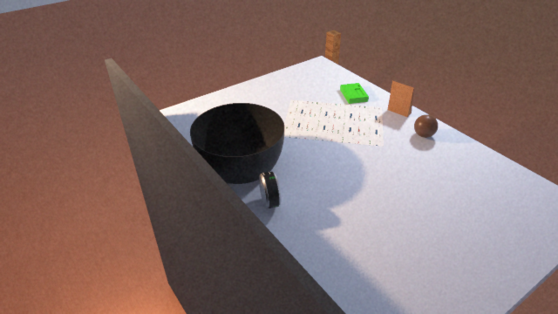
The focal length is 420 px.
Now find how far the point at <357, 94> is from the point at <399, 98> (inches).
Approximately 6 inches

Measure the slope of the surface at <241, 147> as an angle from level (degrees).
Approximately 0°

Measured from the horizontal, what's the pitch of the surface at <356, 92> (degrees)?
Approximately 4°

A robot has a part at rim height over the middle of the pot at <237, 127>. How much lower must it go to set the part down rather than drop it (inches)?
Approximately 4 inches

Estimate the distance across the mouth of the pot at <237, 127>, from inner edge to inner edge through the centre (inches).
Approximately 9 inches

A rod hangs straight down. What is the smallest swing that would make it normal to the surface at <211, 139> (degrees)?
Approximately 68°

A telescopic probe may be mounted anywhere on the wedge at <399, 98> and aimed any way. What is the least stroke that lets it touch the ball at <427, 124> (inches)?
Approximately 3 inches

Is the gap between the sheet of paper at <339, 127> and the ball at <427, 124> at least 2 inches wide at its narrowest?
Yes

